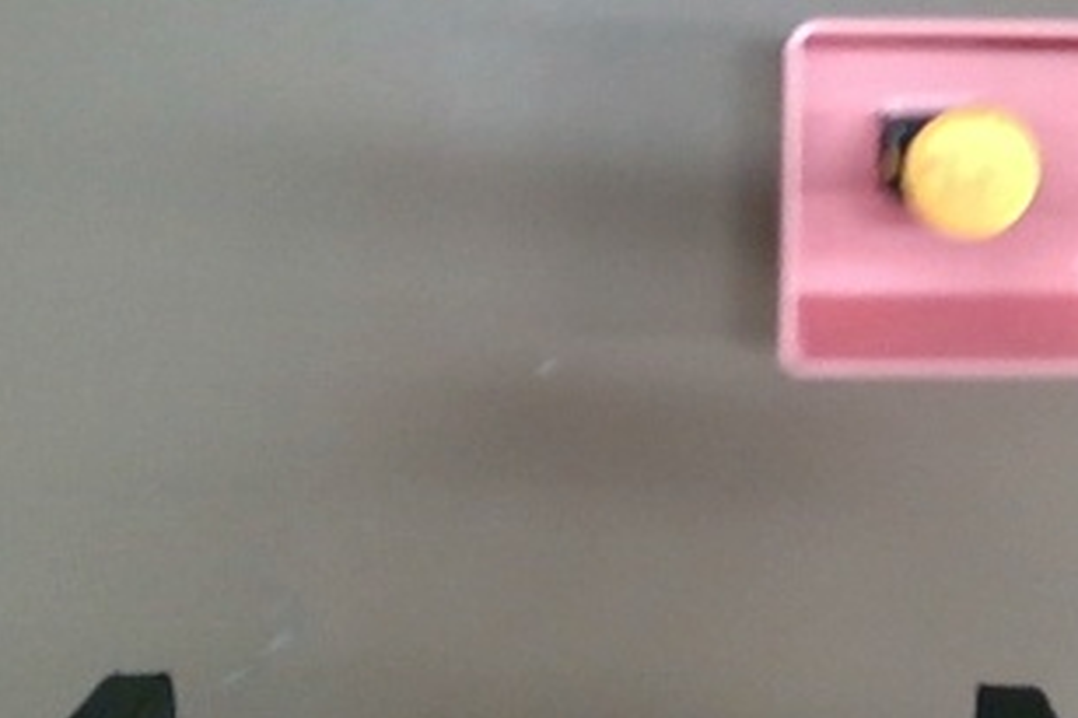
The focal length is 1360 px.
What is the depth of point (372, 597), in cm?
49.8
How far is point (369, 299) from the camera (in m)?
0.48
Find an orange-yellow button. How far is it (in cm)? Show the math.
Pixel: (967, 183)
Endpoints: (901, 173), (1041, 173)
Size in the image = 1041 - 901 = 140 px
Real size ≈ 4.1 cm
Depth = focal length · real size / size in the image = 1360 · 4.1 / 140 = 39.8 cm
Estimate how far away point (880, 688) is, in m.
0.52
